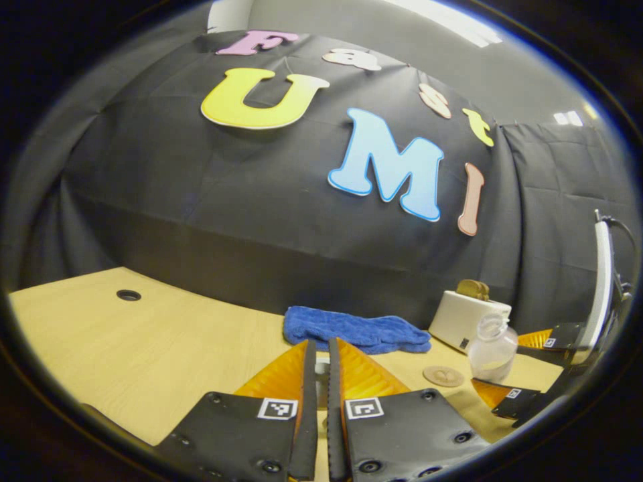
### Work out how much farther the spot at pixel x=296, y=151 lies from the camera than the spot at pixel x=404, y=377 does.
A) 223 millimeters B) 426 millimeters
A

### Looking at this photo, what's the depth of the spot at pixel x=197, y=242?
A) 119 millimeters B) 458 millimeters C) 900 millimeters D) 234 millimeters
B

### Is the spot at pixel x=365, y=144 in excess of 270 millimeters from the lens?
A) Yes B) No
A

### Could you estimate how far the spot at pixel x=463, y=314 is from the camera?
A) 280 millimeters B) 461 millimeters C) 171 millimeters D) 104 millimeters
B

### Judging from the image, how far is the spot at pixel x=197, y=242 from the spot at pixel x=463, y=314?
A) 727 millimeters B) 1996 millimeters C) 439 millimeters D) 1205 millimeters
A

### How far off is the spot at pixel x=221, y=350 from whoever took this picture?
A) 56 millimeters B) 264 millimeters C) 121 millimeters
B

### Give the depth of the spot at pixel x=457, y=356 relative to the camera.
A) 47 millimeters B) 385 millimeters C) 95 millimeters D) 191 millimeters
B

